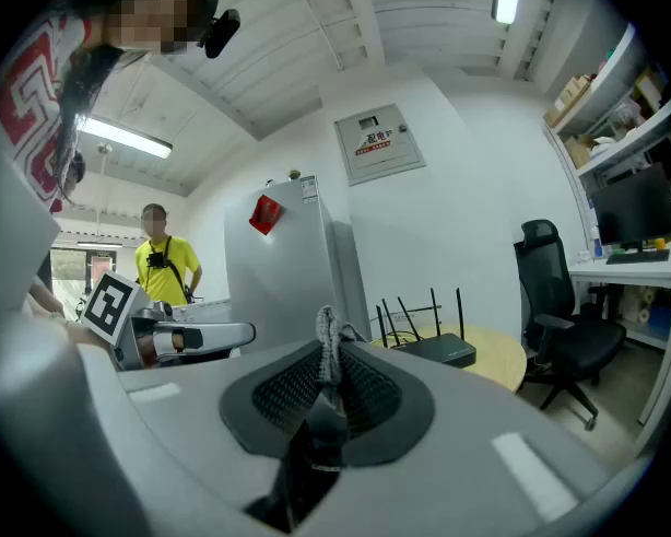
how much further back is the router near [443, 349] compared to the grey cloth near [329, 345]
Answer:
approx. 31.2 centimeters
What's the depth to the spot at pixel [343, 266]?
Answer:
approx. 109.6 centimeters
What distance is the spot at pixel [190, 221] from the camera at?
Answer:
approx. 188.4 centimeters
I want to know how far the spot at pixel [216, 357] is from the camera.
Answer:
approx. 15.3 centimeters
